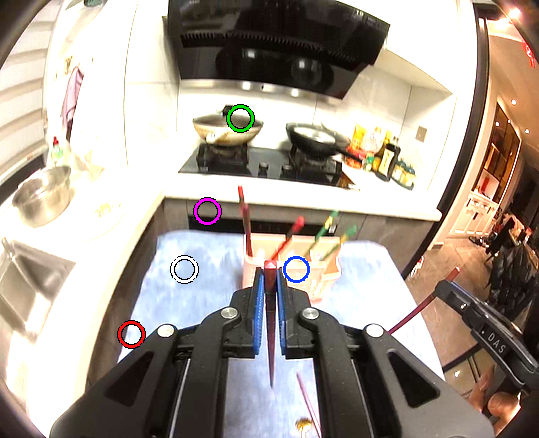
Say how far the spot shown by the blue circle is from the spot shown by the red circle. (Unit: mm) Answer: Around 343 millimetres, point to point.
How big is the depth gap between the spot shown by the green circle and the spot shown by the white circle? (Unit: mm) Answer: The spot shown by the green circle is 372 millimetres farther back.
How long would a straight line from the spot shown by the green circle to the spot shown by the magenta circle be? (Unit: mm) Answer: Approximately 429 millimetres.
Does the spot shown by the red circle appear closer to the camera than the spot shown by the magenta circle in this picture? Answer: Yes.
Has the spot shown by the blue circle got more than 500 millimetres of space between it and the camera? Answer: No.
